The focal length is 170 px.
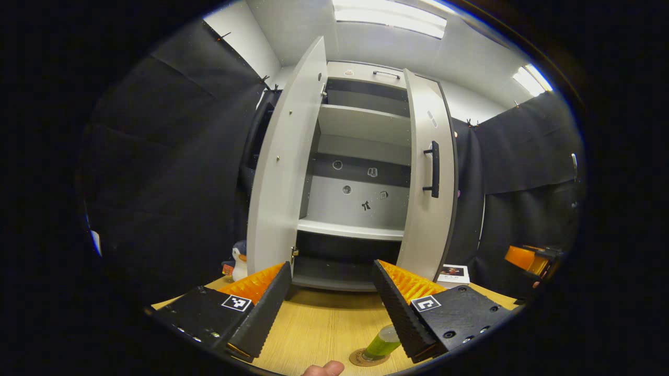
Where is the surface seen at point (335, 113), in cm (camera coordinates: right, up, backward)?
(0.5, 30.4, -52.1)

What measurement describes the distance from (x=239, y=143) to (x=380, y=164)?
834 millimetres

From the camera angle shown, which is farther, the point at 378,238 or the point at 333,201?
the point at 333,201

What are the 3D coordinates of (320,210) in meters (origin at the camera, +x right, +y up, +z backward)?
(-0.056, -0.094, -0.698)

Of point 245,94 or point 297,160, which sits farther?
point 245,94

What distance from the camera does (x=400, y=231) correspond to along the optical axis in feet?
1.859

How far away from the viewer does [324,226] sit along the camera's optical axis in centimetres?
47.8

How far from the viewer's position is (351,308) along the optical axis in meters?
0.443

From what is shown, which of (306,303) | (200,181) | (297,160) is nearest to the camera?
(297,160)

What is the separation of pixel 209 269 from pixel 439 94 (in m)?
1.498

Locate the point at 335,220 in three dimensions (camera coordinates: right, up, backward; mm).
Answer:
(8, -142, -696)

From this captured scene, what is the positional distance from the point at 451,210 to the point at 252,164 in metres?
1.074

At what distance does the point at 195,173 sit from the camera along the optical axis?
587 mm

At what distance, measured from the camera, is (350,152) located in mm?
704

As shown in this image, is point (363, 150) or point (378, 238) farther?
point (363, 150)

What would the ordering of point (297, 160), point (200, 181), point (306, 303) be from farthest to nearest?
point (200, 181) > point (306, 303) > point (297, 160)

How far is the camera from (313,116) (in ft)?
1.355

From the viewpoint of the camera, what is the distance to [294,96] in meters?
0.231

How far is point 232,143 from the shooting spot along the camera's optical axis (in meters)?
0.820

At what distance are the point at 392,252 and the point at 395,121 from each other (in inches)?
24.11

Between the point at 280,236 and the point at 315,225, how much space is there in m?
0.202

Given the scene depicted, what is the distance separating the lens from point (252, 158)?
0.972m

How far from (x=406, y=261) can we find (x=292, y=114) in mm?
429
